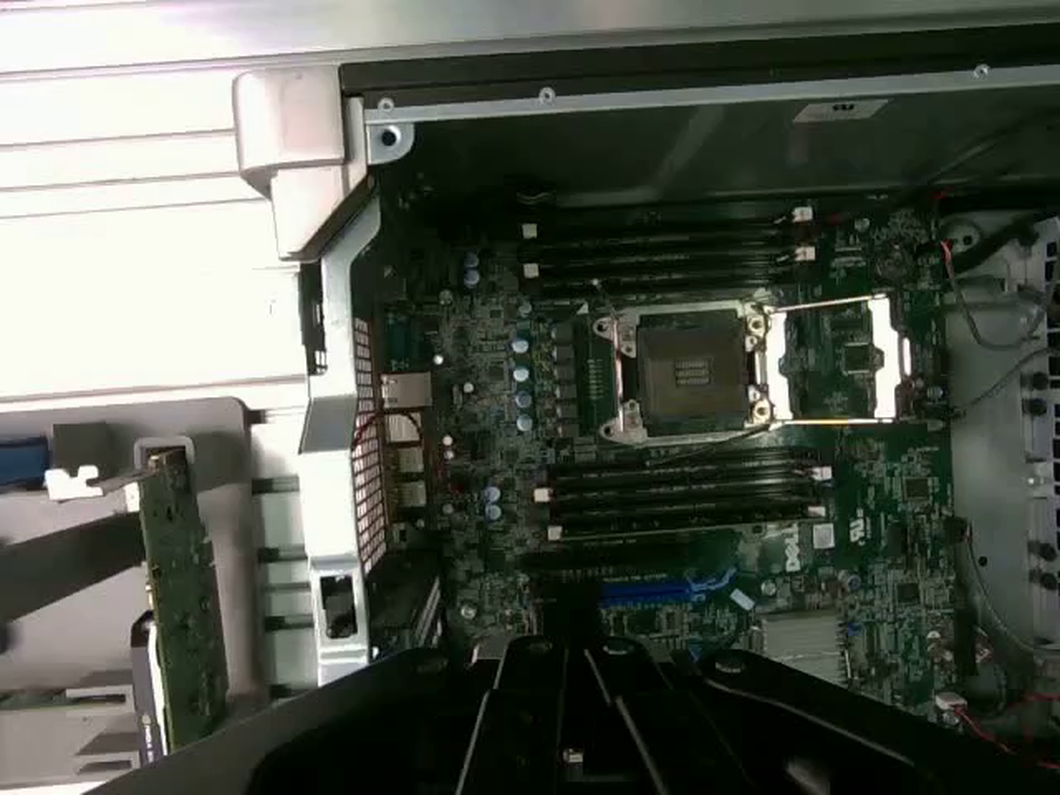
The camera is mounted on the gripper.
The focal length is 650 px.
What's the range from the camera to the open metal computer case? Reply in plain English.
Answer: Seen from the camera, the open metal computer case lies at a depth of 35.2 centimetres.
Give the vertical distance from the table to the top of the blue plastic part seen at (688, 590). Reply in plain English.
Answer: Measured up from the table, the highest point of the blue plastic part seen at (688, 590) is at 2.1 centimetres.
